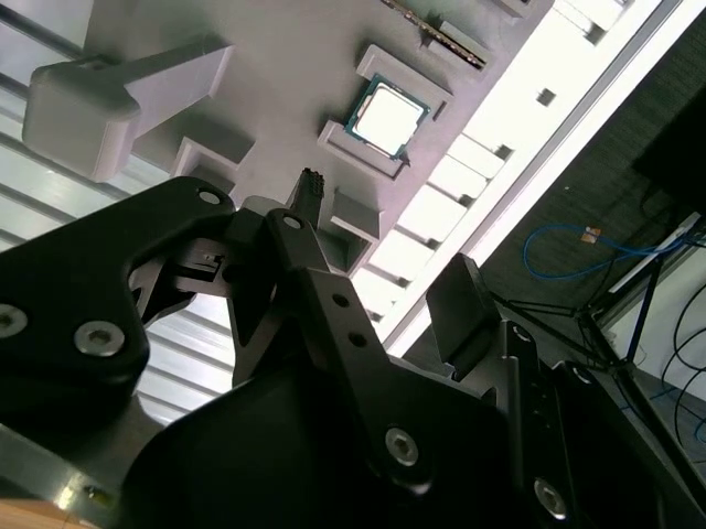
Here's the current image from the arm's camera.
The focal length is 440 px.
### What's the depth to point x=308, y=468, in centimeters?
6.4 centimeters.

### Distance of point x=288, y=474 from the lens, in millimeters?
The depth is 62 millimeters.

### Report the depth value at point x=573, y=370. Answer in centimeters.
The depth is 11.5 centimeters.

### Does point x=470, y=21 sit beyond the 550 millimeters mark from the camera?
no

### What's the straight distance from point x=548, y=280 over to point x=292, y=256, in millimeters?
1390 millimeters or so.

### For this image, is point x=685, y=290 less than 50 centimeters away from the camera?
no

